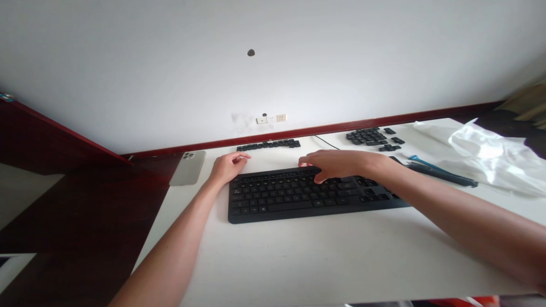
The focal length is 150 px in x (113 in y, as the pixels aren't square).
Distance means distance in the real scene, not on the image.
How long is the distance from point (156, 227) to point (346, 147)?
55.9 cm

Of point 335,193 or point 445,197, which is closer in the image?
point 445,197

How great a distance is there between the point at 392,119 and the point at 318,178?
174.1 cm

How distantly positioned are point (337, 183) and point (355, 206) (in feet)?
0.21

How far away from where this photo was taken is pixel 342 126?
1489 mm

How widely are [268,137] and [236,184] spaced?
105.1 cm

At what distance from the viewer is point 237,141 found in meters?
1.53

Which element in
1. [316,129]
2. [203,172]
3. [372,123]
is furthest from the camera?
[372,123]

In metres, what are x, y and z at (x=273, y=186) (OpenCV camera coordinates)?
(-0.001, 0.103, 0.350)

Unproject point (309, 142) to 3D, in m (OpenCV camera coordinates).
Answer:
(0.115, -0.046, 0.473)

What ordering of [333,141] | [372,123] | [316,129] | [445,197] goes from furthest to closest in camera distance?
[372,123]
[316,129]
[333,141]
[445,197]

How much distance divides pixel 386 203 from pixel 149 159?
219.2 centimetres

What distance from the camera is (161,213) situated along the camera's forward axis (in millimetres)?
337

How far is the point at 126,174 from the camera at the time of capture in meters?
1.61

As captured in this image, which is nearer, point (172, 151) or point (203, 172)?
point (203, 172)

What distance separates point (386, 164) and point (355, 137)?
270 mm

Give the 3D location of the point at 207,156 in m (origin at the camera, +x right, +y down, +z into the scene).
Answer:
(-0.222, 0.014, 0.476)

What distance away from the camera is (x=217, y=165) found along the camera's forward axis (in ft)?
1.21

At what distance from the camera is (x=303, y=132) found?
136.0 centimetres

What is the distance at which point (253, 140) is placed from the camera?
143.5 cm

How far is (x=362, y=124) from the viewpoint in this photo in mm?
1557

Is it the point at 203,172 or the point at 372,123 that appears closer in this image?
the point at 203,172

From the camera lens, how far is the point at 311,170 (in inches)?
14.92
